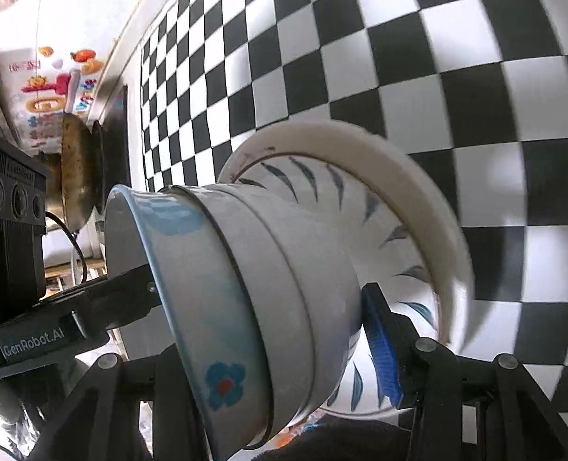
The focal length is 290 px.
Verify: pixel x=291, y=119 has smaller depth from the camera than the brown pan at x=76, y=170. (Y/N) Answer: Y.
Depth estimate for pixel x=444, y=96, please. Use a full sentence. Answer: The distance from the camera to pixel x=444, y=96 is 12.9 cm.
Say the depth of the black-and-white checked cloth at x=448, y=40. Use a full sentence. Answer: The black-and-white checked cloth at x=448, y=40 is at a depth of 11.6 cm.
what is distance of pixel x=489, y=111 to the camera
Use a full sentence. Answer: The range from the camera to pixel x=489, y=111 is 11.3 cm.
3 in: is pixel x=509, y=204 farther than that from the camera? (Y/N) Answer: Y.
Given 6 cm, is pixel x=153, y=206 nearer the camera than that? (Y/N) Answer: N.
